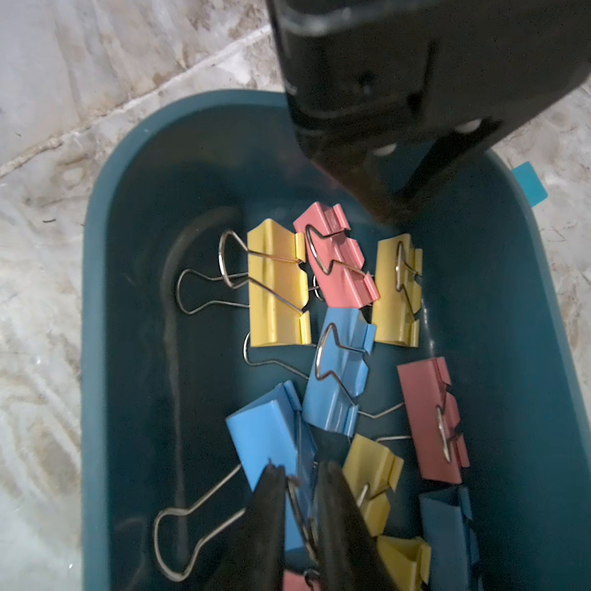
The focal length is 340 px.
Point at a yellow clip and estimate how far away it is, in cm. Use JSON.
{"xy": [398, 257], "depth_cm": 17.3}
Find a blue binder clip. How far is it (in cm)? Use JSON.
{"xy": [446, 506], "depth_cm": 16.5}
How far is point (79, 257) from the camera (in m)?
0.147
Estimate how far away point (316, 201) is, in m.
0.175
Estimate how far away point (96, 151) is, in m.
0.158
